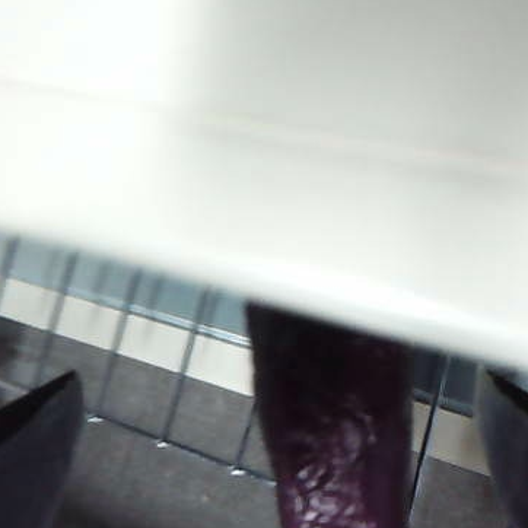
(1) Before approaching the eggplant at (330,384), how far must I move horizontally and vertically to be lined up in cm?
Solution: Right 0.7 cm, then up 0.5 cm
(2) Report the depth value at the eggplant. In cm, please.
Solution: 12.4 cm
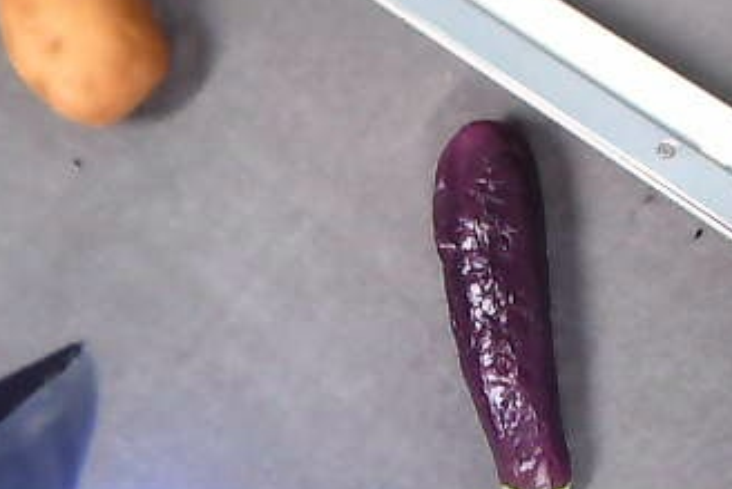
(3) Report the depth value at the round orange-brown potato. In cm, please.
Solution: 42.2 cm
